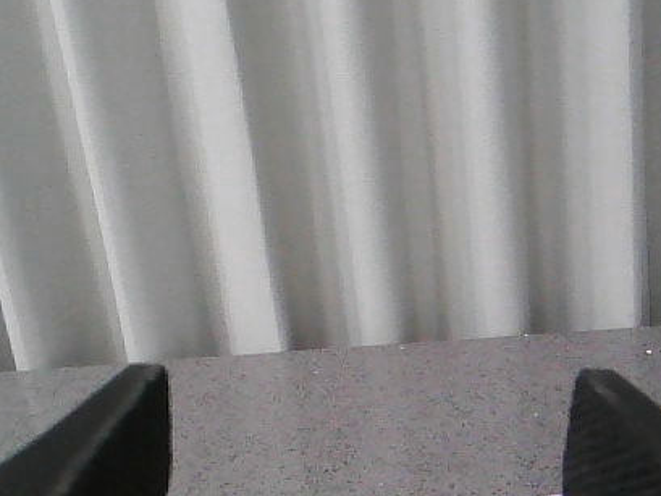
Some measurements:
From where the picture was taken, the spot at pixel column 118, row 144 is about 80 centimeters away.
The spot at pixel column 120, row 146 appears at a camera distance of 80 centimeters.
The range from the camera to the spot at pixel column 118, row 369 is 81 centimeters.
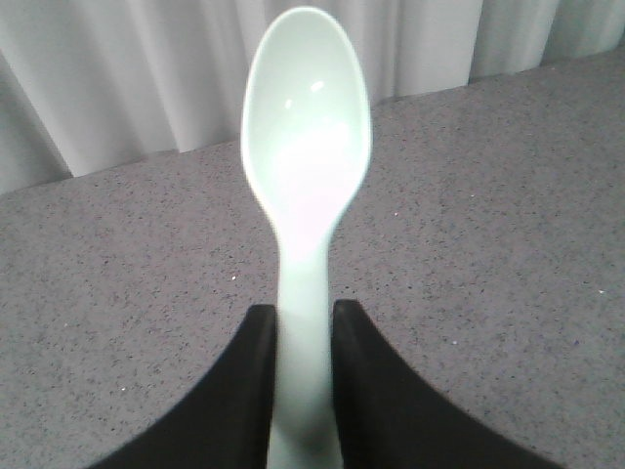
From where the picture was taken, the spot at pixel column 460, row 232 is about 52 centimeters away.
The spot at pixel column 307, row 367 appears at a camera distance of 11 centimeters.
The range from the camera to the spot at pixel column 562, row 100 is 65 centimeters.
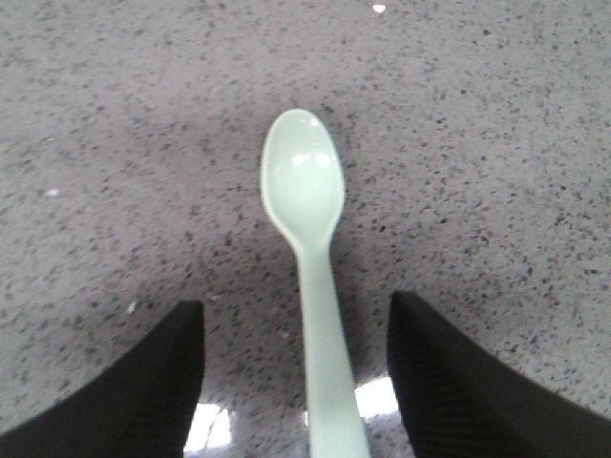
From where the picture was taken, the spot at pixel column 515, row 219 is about 18 centimeters away.
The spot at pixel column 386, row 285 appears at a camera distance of 18 centimeters.
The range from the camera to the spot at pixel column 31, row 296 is 17 centimeters.
